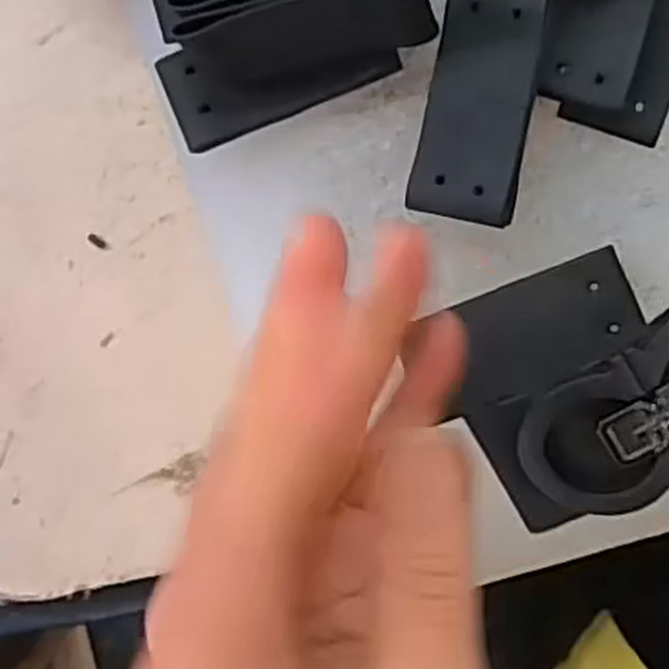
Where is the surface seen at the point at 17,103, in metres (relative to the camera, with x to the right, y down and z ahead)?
(-0.099, -0.073, 0.274)

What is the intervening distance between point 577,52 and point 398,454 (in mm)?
116

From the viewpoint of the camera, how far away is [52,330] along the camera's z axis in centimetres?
28.1

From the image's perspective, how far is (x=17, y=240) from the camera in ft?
0.917

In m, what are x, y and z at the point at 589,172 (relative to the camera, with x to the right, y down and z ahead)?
(0.068, -0.043, 0.223)

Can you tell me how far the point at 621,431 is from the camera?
14.4 centimetres

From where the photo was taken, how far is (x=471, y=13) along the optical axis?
8.28 inches

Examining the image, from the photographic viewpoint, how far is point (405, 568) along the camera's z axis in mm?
165

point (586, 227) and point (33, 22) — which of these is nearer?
point (586, 227)

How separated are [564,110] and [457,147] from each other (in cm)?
3.0

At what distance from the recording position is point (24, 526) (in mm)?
293

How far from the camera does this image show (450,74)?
0.215 metres

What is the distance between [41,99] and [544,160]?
156 millimetres

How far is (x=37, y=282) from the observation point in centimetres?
27.9

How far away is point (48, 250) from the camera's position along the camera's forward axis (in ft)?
0.908

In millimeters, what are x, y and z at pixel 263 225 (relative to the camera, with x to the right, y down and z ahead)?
(-19, -30, 239)

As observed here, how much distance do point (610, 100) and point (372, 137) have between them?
0.208 ft

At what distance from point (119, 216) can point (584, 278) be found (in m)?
0.143

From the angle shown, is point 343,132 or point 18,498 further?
point 18,498

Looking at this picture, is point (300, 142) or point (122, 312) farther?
point (122, 312)

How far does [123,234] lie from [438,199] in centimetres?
10.7
